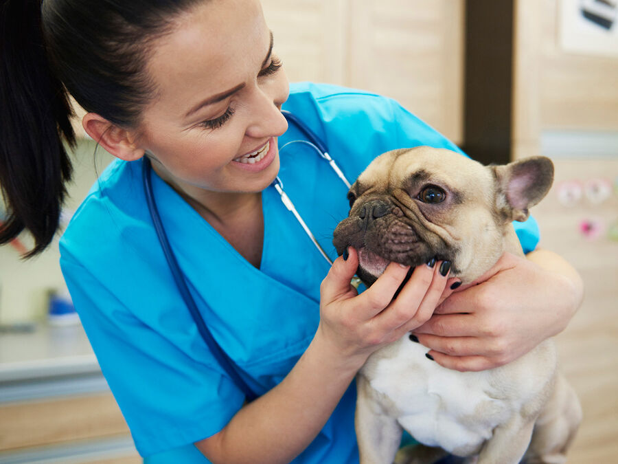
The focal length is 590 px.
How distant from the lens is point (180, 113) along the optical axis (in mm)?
880

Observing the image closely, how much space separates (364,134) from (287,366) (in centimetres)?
46

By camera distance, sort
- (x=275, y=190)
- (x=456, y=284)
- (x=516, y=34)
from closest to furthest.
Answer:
(x=456, y=284) < (x=275, y=190) < (x=516, y=34)

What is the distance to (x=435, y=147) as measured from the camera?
3.70ft

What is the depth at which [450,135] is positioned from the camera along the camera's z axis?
2.78m

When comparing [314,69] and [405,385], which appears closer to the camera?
[405,385]

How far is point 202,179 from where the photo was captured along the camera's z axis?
0.96 m

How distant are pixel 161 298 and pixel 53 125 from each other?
1.15 ft

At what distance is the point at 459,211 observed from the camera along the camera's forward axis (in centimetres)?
96

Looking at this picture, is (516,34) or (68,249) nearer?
(68,249)

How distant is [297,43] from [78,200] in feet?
3.73

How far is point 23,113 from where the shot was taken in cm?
100

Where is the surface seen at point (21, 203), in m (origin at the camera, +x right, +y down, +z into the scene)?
(-0.49, -0.05, 1.02)

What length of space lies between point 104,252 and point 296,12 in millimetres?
1661

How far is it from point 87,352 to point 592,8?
7.94 ft

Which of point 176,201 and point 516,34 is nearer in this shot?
point 176,201

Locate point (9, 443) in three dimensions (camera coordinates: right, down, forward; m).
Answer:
(-0.94, 0.66, 1.88)

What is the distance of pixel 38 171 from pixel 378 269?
609 millimetres

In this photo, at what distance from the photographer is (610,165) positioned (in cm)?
257

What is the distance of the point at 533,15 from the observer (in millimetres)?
2375

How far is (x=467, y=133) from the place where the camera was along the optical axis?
276 cm

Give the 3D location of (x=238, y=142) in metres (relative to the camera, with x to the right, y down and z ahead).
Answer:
(-0.11, -0.14, 0.90)

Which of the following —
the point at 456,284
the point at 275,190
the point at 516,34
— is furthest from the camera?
the point at 516,34
